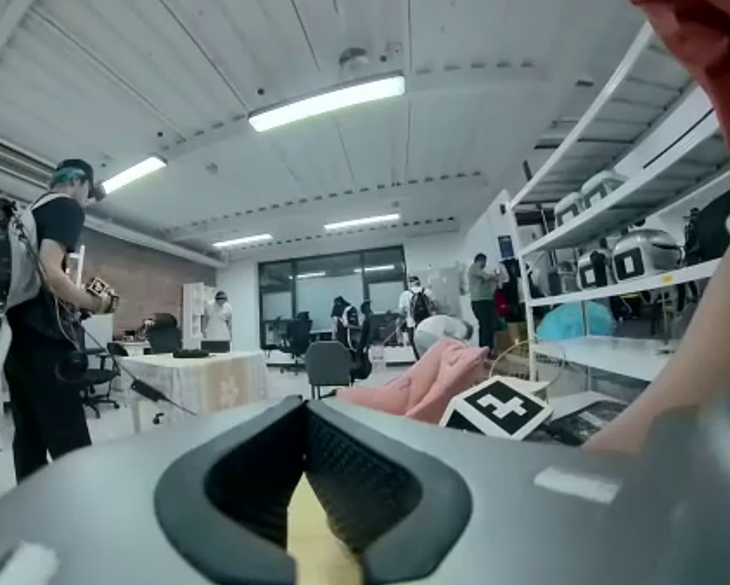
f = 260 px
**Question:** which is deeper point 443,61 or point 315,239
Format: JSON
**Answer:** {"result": "point 315,239"}

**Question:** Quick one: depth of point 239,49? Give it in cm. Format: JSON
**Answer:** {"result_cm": 125}

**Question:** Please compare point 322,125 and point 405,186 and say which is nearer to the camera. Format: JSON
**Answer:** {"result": "point 322,125"}

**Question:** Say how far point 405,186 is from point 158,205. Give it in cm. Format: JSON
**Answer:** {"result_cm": 393}

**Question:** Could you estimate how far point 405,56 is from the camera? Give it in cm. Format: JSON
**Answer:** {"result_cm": 167}

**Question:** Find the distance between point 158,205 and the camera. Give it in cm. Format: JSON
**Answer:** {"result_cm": 289}

